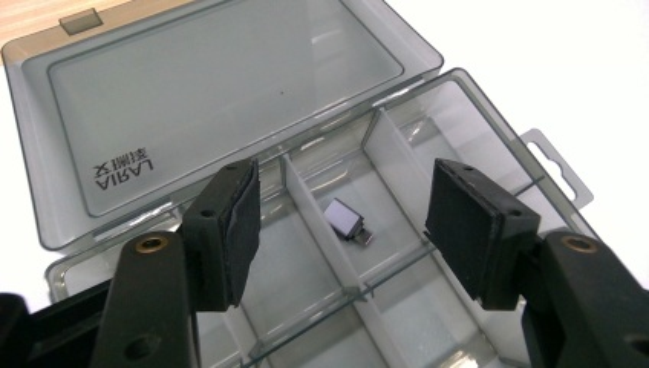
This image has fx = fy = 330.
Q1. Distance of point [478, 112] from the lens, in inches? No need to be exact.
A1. 6 inches.

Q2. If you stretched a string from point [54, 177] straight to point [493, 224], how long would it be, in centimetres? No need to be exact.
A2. 20 centimetres.

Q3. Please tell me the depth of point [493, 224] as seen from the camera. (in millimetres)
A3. 76 millimetres.

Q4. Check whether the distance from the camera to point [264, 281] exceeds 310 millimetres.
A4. No.

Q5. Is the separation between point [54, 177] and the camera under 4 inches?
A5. No.

